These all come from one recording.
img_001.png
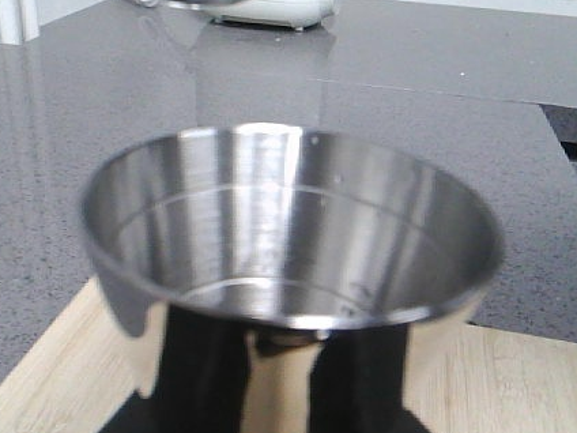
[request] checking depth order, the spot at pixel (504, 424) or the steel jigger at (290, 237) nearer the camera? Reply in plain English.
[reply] Of the spot at pixel (504, 424) and the steel jigger at (290, 237), the shallower in depth is the steel jigger at (290, 237).
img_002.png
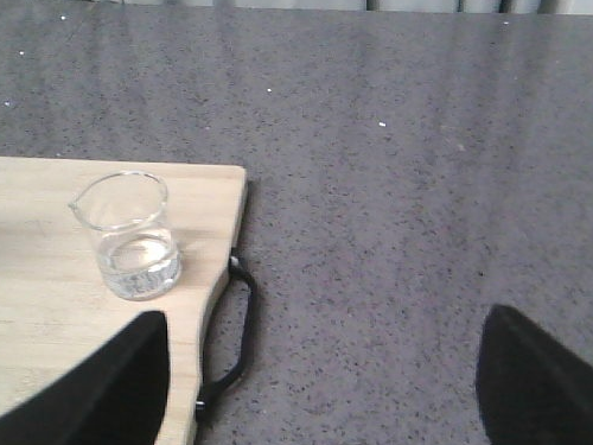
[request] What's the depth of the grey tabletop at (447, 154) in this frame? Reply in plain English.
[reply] The camera is separated from the grey tabletop at (447, 154) by 0.475 m.
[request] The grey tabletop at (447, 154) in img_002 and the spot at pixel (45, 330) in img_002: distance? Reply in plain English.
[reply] A string stretched from the grey tabletop at (447, 154) in img_002 to the spot at pixel (45, 330) in img_002 would measure 0.319 m.
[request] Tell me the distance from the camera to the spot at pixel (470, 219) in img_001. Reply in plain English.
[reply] The z-distance from the camera to the spot at pixel (470, 219) in img_001 is 0.101 m.
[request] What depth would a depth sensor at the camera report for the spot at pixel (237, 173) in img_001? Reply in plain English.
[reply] The camera is separated from the spot at pixel (237, 173) in img_001 by 0.122 m.
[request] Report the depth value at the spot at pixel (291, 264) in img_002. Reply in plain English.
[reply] The distance from the camera to the spot at pixel (291, 264) in img_002 is 0.388 m.
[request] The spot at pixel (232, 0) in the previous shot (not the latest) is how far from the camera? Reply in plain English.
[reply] The camera is separated from the spot at pixel (232, 0) in the previous shot (not the latest) by 0.130 m.
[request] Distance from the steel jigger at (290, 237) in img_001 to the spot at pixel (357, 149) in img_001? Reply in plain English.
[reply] The direct distance between the spot at pixel (357, 149) in img_001 and the steel jigger at (290, 237) in img_001 works out to 0.023 m.
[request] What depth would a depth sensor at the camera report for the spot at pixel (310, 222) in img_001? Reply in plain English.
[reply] The camera depth at the spot at pixel (310, 222) in img_001 is 0.128 m.
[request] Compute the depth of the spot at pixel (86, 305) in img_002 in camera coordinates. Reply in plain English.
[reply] From where the picture was taken, the spot at pixel (86, 305) in img_002 is about 0.346 m away.
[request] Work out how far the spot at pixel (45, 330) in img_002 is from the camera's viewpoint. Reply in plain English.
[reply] The picture puts the spot at pixel (45, 330) in img_002 at a depth of 0.334 m.
